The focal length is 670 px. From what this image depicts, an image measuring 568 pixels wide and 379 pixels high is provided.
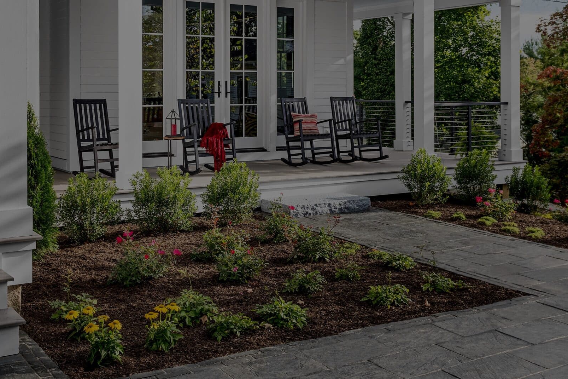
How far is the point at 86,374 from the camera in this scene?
3234 millimetres

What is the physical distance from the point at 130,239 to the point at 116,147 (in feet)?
8.33

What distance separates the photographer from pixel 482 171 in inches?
333

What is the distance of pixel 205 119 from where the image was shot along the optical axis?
8.46m

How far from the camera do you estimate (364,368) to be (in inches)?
132

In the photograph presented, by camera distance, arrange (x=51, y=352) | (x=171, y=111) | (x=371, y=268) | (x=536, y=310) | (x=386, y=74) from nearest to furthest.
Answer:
(x=51, y=352) → (x=536, y=310) → (x=371, y=268) → (x=171, y=111) → (x=386, y=74)

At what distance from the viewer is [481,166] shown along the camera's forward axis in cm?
847

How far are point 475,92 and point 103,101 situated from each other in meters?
13.5

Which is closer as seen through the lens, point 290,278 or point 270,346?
point 270,346

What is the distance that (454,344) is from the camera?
12.1 feet

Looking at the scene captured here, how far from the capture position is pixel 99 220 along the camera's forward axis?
602 cm

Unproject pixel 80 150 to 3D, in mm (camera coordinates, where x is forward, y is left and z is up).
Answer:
(7640, 2351, 453)

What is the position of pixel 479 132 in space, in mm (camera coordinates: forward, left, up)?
(11051, -3196, 938)

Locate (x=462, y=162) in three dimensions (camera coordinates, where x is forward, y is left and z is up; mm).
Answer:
(8636, -2272, 345)

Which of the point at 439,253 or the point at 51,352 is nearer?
the point at 51,352

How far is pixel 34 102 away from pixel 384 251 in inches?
131

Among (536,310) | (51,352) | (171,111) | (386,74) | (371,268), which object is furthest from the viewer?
(386,74)

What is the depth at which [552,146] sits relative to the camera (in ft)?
41.5

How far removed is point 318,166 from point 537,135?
553 centimetres

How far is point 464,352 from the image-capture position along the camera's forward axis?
3569 mm

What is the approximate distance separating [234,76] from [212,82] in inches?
14.6

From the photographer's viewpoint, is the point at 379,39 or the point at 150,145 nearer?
the point at 150,145

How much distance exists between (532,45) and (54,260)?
1919cm
